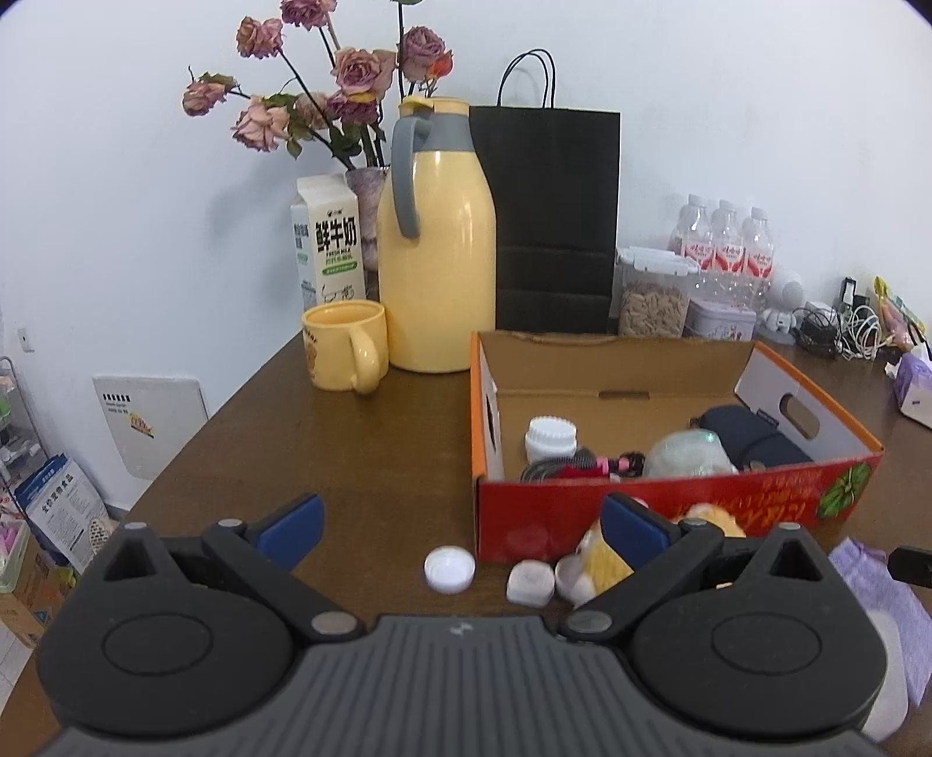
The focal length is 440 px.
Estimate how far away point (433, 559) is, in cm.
24.7
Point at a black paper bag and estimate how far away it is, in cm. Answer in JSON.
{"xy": [554, 216], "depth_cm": 54.7}
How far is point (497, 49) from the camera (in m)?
0.528
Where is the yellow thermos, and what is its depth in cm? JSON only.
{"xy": [437, 251], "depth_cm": 43.9}
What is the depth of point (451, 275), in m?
0.455
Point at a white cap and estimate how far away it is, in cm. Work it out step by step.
Pixel: (449, 569)
Edges: (423, 570), (475, 570)
Span in pixels = 475 − 423 = 52 px
Real span ≈ 3.0 cm
Distance from the camera = focal length × real span / span in pixels = 440 × 3.0 / 52 = 25.4 cm
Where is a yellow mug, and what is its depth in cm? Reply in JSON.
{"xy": [347, 353], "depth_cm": 43.9}
